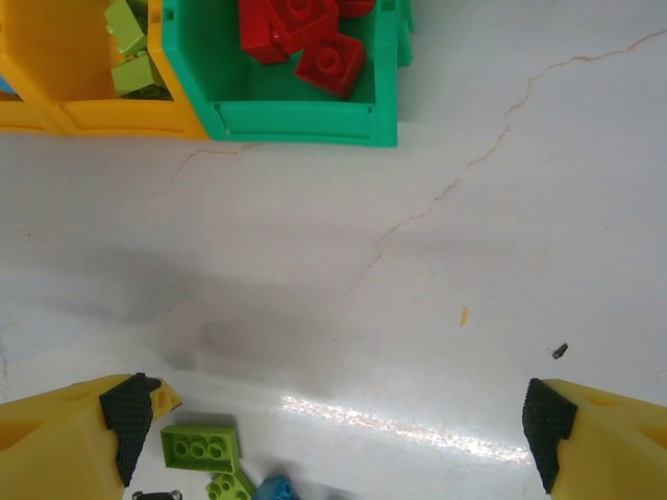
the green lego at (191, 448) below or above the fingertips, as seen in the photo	Below
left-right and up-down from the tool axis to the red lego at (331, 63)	Left by 0.3 cm and up by 6.3 cm
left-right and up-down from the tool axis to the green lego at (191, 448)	Left by 11.3 cm and down by 20.9 cm
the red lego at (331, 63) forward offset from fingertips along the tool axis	19.8 cm
